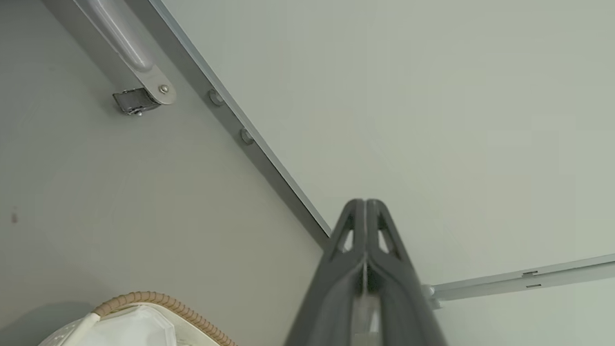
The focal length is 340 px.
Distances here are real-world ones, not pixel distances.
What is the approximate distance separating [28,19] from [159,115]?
217 mm

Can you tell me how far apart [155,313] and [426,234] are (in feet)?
1.944

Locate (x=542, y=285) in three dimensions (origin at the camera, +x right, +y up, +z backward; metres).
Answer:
(0.603, -0.289, -0.764)

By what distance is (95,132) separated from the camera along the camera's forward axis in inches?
21.72

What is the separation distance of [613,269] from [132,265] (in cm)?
100.1

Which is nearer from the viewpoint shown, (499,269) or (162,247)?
(162,247)

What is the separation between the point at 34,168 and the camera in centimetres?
47.4

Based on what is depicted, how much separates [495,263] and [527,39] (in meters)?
0.535

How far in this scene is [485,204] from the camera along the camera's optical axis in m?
0.674

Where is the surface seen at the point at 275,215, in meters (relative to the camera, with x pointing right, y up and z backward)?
(-0.074, -0.103, -0.820)

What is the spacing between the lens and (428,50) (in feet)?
1.747

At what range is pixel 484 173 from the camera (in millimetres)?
632

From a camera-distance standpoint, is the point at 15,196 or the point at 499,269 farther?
the point at 499,269

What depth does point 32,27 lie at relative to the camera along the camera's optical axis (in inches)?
20.74

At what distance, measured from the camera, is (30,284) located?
42.8cm

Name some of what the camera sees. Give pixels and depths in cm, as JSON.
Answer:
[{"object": "basket", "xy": [141, 302], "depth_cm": 37.0}]

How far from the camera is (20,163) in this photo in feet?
1.519

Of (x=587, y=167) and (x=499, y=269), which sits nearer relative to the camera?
(x=587, y=167)
